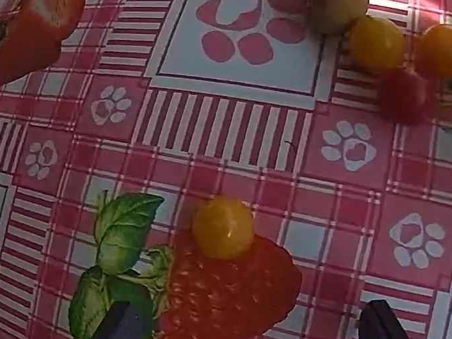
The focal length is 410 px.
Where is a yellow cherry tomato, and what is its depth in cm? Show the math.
Pixel: (223, 226)
Edges: (222, 196), (222, 259)
Size in pixels = 259 - 196 = 63 px
Real size ≈ 2.1 cm
Distance = focal length · real size / size in pixels = 410 · 2.1 / 63 = 13.7 cm
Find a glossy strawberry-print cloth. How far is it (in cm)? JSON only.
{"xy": [190, 84], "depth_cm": 16.0}
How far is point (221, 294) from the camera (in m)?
0.14
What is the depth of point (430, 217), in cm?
13.3
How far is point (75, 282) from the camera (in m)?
0.15
